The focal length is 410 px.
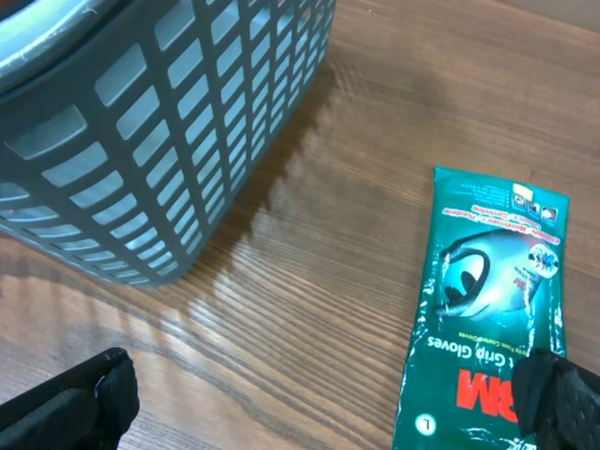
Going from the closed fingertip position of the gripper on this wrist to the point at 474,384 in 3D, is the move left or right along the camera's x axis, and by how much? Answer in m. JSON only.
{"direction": "right", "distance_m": 0.134}

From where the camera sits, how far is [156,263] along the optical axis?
0.990 ft

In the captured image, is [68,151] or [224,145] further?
[224,145]

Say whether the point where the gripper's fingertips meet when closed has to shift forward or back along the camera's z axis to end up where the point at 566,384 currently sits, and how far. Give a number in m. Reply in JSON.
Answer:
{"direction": "back", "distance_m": 0.020}

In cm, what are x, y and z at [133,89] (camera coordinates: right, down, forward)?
(-7.0, -5.7, 17.5)

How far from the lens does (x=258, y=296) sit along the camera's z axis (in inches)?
14.57

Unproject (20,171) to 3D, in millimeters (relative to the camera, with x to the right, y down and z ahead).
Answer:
(-104, -20, 159)

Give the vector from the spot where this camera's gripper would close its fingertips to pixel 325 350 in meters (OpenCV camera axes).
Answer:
(0.016, 0.074, 0.253)

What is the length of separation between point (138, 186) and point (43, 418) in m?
0.161

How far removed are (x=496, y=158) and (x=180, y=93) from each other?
0.364 meters

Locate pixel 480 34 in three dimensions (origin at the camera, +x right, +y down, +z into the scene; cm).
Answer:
(24.7, -26.0, 53.3)

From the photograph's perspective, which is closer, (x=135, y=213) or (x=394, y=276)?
(x=135, y=213)

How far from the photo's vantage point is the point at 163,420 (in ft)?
1.071

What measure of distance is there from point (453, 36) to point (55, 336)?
567 millimetres

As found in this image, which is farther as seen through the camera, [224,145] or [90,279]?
[90,279]

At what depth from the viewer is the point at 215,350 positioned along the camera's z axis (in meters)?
0.350

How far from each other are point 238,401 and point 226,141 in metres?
0.206

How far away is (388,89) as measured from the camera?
19.09 inches

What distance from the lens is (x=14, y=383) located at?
1.120 feet

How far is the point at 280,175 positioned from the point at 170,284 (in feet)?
0.499

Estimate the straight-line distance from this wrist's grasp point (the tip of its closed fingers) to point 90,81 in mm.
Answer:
131

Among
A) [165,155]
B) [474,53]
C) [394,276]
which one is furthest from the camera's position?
[474,53]

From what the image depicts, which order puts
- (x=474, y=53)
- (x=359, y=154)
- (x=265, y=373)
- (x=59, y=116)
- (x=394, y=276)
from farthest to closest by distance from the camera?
(x=474, y=53) → (x=359, y=154) → (x=394, y=276) → (x=265, y=373) → (x=59, y=116)

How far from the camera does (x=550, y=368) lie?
8.1 cm

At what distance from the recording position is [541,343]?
33.2 centimetres

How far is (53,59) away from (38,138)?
0.143 ft

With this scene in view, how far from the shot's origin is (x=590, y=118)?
1.532 ft
